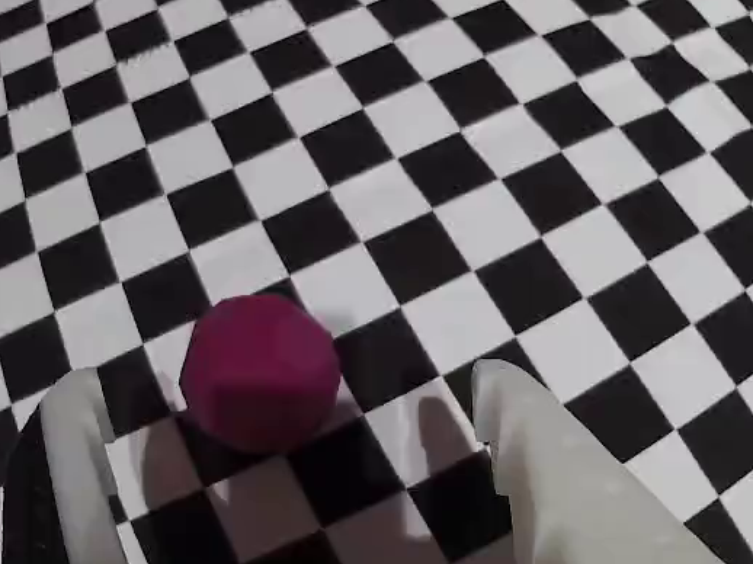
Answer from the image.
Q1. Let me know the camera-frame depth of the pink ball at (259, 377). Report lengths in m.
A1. Approx. 0.154 metres

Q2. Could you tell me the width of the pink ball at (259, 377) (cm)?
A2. Approx. 3.1 centimetres

